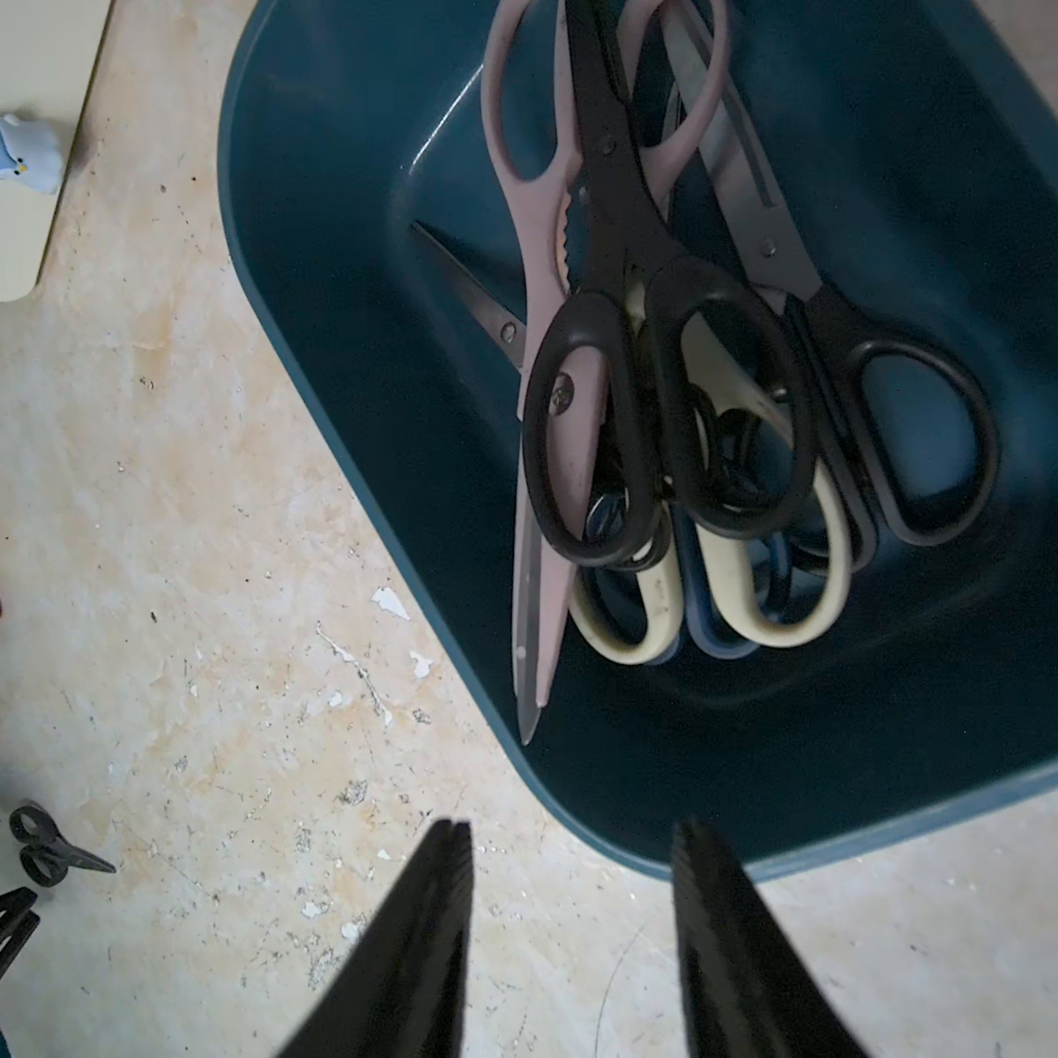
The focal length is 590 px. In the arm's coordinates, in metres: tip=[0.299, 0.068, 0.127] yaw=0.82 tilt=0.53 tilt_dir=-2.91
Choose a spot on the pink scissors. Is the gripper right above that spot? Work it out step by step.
Pink scissors: pixel (539, 200)
Spot straight below the gripper: (699, 647)
Offset right in the picture ≈ -0.050 m
Offset up in the picture ≈ 0.120 m
Picture right, in the arm's axes = (cos(yaw), sin(yaw)) = (cos(0.82), sin(0.82)) = (0.682, 0.731)
Picture up, in the arm's axes = (-sin(yaw), cos(yaw)) = (-0.731, 0.682)
Move = offset right * picture right + offset up * picture up = -0.050 * (0.682, 0.731) + 0.120 * (-0.731, 0.682) = (-0.122, 0.045) m
New position = tip + move = (0.299, 0.068) + (-0.122, 0.045) = (0.177, 0.113) m
Length of the move = sqrt((-0.122)^2 + 0.045^2) = 0.130 m
Lined up (within 0.02 m)? 0.130 >= 0.02, so no
